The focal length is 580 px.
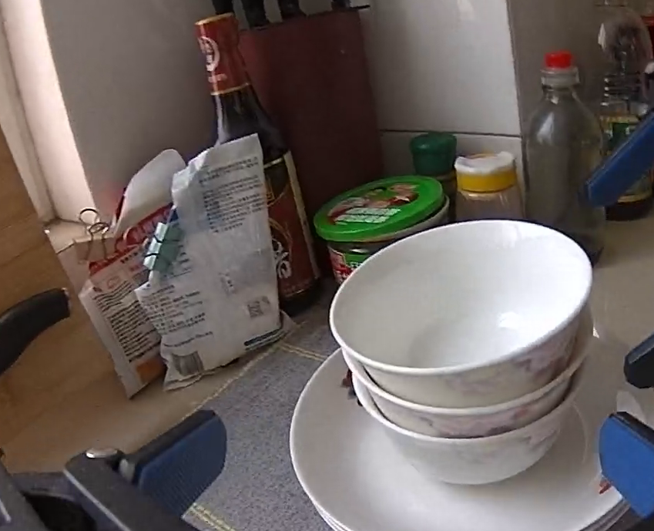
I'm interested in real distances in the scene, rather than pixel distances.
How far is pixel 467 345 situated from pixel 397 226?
147mm

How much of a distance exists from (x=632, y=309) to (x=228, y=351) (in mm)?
294

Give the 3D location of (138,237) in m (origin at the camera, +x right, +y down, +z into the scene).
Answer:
(-0.148, -0.022, 0.433)

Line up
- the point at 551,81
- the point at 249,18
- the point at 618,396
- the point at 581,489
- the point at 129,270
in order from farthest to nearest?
1. the point at 249,18
2. the point at 129,270
3. the point at 551,81
4. the point at 618,396
5. the point at 581,489

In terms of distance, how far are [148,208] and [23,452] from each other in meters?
0.212

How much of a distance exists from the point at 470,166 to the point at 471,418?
259 mm

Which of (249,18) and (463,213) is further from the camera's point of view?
(249,18)

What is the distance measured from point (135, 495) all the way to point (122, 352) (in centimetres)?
33.8

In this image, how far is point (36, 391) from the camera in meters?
0.324

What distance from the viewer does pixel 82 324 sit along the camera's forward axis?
1.146ft

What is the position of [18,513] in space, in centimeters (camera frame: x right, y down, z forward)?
(-5.1, 3.8, 7.7)

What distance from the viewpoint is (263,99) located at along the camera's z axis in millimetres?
436

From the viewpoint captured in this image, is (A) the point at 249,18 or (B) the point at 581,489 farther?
(A) the point at 249,18

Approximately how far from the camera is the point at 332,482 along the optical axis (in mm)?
257

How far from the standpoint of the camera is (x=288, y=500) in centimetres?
29.2

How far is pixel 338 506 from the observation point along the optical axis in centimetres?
24.0

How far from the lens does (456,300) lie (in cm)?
26.7

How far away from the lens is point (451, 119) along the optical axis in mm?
478

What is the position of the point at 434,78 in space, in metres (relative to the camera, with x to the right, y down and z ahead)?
(0.089, -0.161, 0.471)

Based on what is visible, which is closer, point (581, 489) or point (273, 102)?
point (581, 489)

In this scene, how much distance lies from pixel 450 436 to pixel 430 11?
363mm

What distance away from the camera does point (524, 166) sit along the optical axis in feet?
1.401

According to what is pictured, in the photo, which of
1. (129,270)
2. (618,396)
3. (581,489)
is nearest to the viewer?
(581,489)
